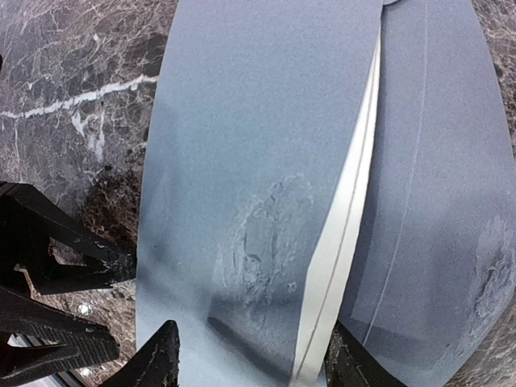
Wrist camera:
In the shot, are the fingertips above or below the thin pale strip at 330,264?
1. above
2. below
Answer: 2
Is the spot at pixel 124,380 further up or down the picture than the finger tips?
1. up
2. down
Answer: 2
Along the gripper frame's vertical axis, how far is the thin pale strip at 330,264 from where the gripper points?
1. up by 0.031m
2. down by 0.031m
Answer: 1
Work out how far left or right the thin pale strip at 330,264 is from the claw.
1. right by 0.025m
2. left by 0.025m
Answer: 1
